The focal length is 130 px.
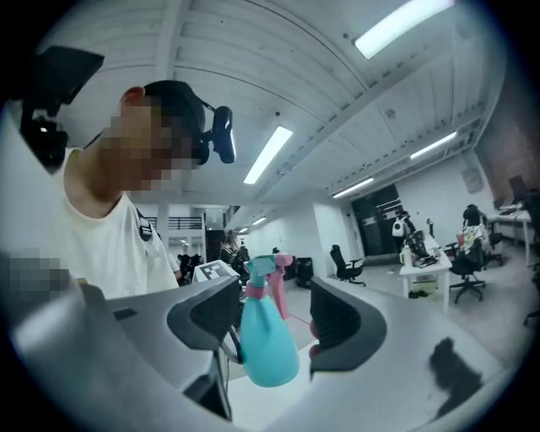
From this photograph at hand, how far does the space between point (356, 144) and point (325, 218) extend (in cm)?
221.8

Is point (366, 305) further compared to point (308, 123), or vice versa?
point (308, 123)

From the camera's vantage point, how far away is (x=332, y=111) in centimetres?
141.7

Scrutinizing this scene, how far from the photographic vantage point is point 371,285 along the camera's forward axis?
2.421 metres

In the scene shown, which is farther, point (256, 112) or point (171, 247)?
point (171, 247)

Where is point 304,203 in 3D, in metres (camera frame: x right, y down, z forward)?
(0.971, -0.402, 3.904)

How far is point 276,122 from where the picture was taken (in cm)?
157.7

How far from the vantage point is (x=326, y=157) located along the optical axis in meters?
2.462

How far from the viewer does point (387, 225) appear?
3756 mm

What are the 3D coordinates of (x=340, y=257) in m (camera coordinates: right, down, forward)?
(1.734, 1.062, 2.979)

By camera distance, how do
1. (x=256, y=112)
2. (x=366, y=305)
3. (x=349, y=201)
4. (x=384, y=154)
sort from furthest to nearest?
(x=349, y=201) → (x=384, y=154) → (x=256, y=112) → (x=366, y=305)

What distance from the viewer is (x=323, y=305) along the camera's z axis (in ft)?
0.237

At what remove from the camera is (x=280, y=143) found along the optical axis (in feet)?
4.669

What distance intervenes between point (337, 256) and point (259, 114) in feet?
11.079

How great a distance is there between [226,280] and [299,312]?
2.800 meters

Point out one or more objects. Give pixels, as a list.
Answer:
- bottle (268,342)

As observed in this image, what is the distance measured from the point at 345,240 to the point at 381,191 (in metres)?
2.427

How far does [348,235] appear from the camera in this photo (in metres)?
4.204
